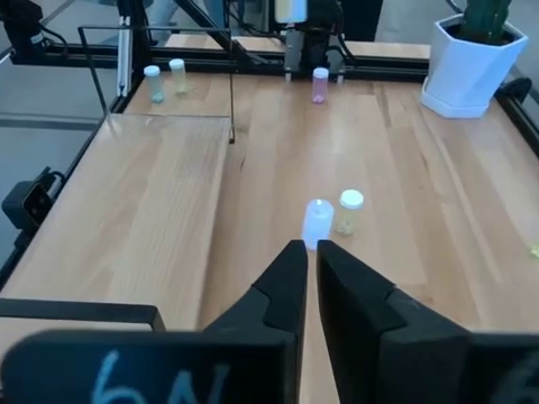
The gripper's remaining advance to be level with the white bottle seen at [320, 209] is twenty-nine centimetres.
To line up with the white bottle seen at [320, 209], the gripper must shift right.
